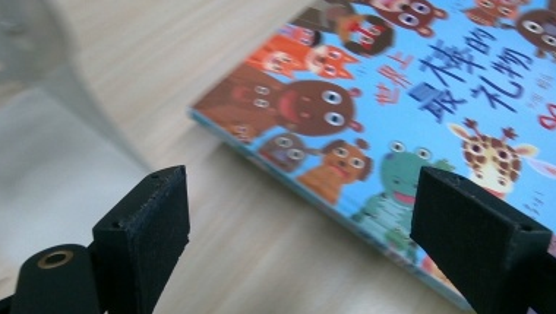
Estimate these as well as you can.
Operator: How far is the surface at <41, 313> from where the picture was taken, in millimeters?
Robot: The camera is 48 millimeters from the surface at <41, 313>.
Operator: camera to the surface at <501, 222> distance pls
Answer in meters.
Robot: Looks like 0.068 meters.
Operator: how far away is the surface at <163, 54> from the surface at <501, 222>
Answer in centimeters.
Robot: Roughly 24.7 centimeters in a straight line.
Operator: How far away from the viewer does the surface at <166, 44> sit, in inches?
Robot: 10.0 inches.
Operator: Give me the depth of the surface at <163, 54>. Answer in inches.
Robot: It's roughly 9.8 inches from the lens.
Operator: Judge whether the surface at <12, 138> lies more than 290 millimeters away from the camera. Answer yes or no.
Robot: no
